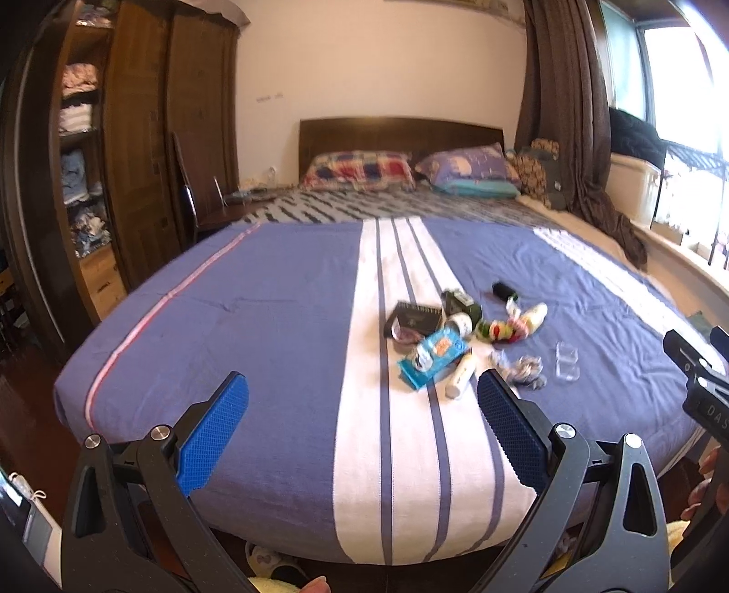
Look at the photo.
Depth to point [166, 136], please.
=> ~107.1 cm.
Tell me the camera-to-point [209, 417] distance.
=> ~7.8 cm.
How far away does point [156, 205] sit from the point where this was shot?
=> ~115.1 cm.
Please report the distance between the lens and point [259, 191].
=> ~178.9 cm.
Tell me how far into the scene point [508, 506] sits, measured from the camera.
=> ~18.5 cm.
